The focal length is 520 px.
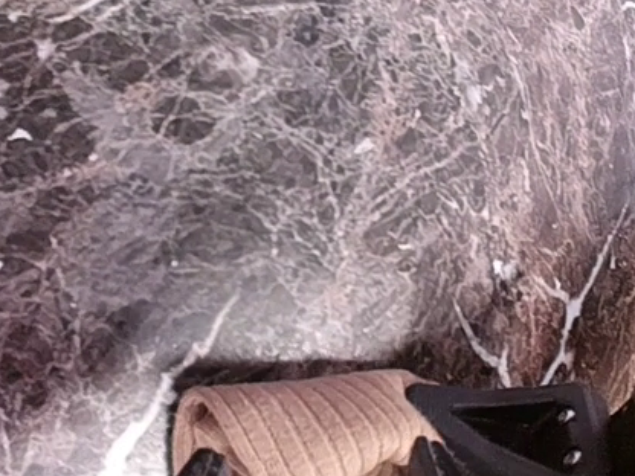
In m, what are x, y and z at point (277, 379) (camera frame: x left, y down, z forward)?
(0.013, 0.046, 0.166)

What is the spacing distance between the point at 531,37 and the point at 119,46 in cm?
21.2

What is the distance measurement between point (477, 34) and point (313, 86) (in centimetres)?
10.0

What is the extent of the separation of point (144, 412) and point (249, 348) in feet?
0.126

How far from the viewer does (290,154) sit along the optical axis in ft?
0.554

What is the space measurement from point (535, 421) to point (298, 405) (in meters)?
0.102

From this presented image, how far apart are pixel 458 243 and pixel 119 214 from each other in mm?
135

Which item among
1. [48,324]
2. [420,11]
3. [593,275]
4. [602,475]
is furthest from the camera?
[593,275]

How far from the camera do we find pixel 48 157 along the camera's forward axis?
0.128 m

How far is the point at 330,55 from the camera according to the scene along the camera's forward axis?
178mm

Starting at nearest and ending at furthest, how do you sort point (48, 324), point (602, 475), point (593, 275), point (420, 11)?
point (48, 324), point (602, 475), point (420, 11), point (593, 275)

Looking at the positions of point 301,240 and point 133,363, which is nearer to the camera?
point 133,363

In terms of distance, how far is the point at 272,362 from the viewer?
16.5 cm

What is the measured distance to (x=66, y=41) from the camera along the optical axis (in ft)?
0.423

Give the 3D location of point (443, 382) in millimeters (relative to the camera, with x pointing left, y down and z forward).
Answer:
(-52, 60, 208)

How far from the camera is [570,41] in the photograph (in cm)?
27.3

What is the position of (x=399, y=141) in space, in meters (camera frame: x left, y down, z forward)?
(-0.031, -0.036, 0.195)

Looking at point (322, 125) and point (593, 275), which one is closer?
point (322, 125)

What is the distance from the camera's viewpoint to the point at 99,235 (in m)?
0.136

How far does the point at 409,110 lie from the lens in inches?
7.79

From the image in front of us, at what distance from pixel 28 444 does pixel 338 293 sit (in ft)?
0.361

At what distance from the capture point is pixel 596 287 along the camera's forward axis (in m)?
0.279

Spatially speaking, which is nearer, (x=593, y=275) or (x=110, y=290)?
(x=110, y=290)
